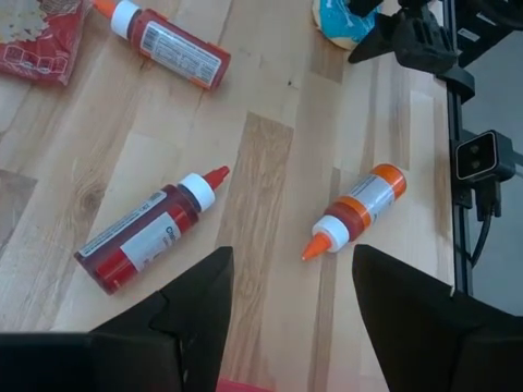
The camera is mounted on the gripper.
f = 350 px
Question: Trimming a strip off just one side edge, which side, right or left, would you crop to cut out the red sauce bottle at (138, 237) but keep the small orange-capped bottle at (354, 210)?
Answer: left

Question: Measured horizontally, which is nearer the left border of the photo: the red sauce bottle at (138, 237) or the small orange-capped bottle at (354, 210)?
Answer: the red sauce bottle

